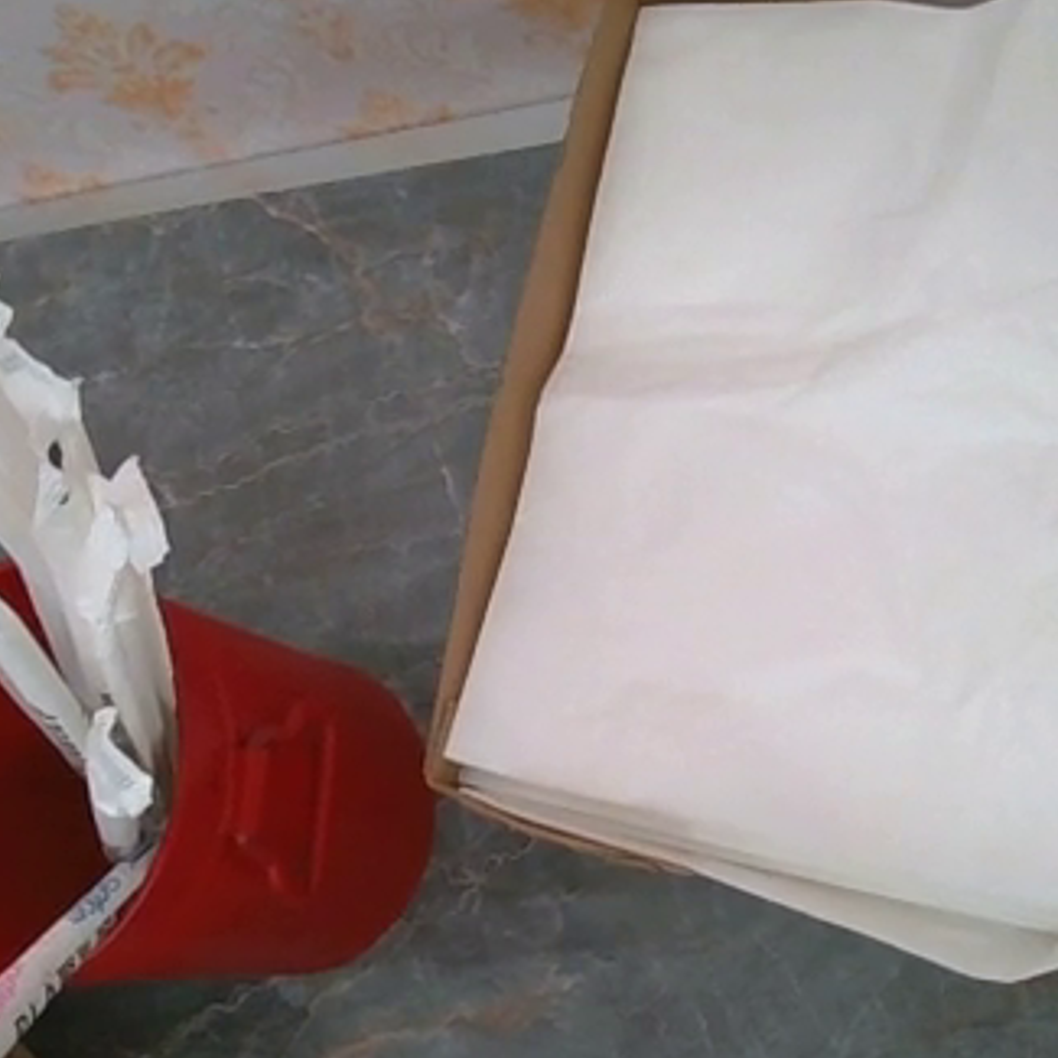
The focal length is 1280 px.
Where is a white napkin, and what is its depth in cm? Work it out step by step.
Pixel: (1004, 542)
Endpoints: (974, 11), (974, 971)
Span in pixels = 971 - 11 = 960 px
Real span ~ 21.1 cm
Distance from the camera = focal length * real span / span in pixels = 1280 * 21.1 / 960 = 28.1 cm
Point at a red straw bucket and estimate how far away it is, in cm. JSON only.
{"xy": [297, 841], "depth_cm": 28.4}
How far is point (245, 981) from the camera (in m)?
0.37
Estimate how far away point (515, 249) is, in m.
0.37
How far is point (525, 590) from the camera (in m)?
0.30
